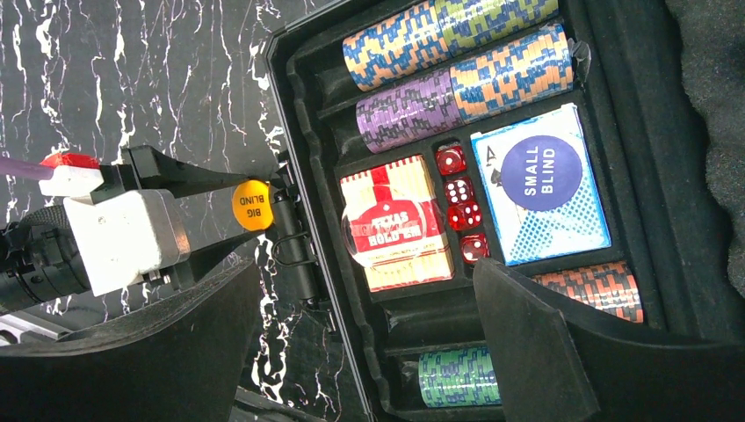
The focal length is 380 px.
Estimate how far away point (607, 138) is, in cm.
21.6
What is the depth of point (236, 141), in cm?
36.1
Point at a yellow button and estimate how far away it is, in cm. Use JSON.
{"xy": [252, 204], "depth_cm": 35.8}
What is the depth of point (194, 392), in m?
0.09
